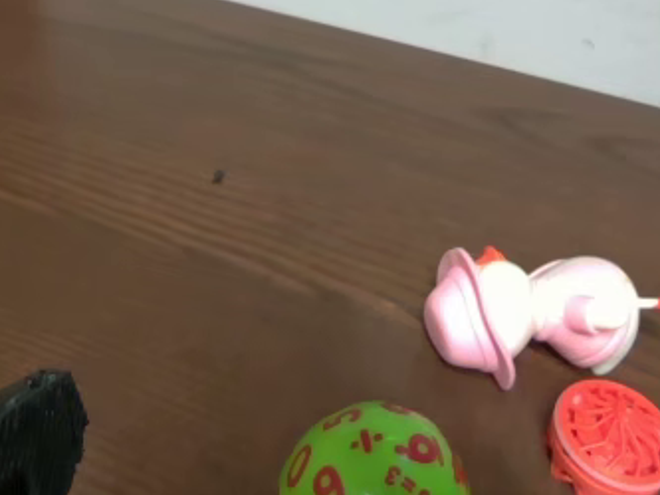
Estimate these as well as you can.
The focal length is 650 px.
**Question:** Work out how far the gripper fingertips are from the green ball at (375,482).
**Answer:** Approximately 11.3 cm.

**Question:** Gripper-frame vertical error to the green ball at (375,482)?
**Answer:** Down 9.4 cm.

